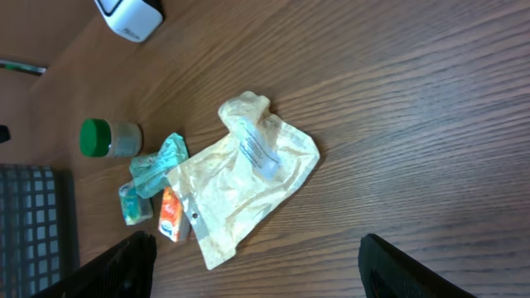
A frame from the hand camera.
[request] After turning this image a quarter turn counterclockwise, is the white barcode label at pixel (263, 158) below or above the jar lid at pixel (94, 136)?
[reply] above
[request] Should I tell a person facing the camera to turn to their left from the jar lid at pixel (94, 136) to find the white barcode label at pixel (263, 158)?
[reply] yes
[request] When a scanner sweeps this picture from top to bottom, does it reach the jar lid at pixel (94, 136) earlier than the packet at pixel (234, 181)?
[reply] yes
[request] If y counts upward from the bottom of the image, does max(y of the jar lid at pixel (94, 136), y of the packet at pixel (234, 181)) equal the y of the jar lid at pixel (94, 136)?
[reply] yes
